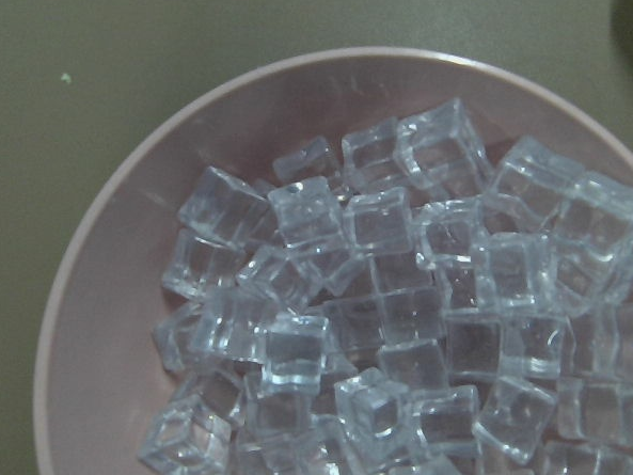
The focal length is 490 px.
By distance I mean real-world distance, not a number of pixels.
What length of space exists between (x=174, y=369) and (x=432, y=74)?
5.71 inches

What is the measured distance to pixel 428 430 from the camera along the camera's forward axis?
18.2 centimetres

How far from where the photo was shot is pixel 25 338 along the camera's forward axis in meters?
0.24

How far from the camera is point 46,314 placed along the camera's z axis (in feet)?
0.46

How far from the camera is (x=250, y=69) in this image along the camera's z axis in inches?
10.61

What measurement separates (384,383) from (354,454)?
1.07 inches

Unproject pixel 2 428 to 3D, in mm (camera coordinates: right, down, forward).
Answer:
(-146, 89, 228)

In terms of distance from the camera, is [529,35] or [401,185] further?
[529,35]

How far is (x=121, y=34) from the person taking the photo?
273mm

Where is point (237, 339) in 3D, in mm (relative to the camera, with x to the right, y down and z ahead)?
(-28, 37, 176)

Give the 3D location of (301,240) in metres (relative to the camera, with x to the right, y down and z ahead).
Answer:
(-0.006, 0.001, 0.184)

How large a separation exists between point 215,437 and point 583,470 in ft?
0.42

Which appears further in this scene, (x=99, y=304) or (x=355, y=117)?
(x=355, y=117)

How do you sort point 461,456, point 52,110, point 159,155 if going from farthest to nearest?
1. point 52,110
2. point 461,456
3. point 159,155

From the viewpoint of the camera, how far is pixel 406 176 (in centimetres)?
18.7

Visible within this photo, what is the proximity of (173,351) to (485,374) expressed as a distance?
118 millimetres

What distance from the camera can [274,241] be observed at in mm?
188

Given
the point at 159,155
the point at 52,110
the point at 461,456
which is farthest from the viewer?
the point at 52,110

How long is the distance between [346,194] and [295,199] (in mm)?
23

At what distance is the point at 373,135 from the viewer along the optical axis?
193mm

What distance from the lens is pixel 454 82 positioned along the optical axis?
0.549 ft

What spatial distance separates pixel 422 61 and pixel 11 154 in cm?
21.7

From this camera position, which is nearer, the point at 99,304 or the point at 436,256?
the point at 99,304
